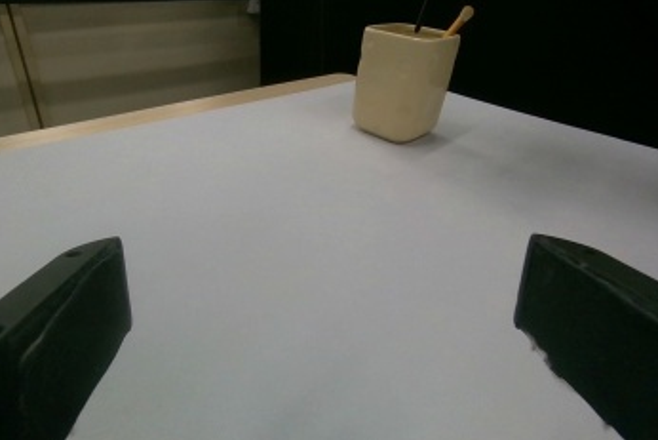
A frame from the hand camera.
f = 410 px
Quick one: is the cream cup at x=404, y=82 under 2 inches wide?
no
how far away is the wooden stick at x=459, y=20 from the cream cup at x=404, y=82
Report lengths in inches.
3.7 inches
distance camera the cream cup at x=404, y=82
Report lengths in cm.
42.2 centimetres
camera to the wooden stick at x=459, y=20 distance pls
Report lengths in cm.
43.2 centimetres
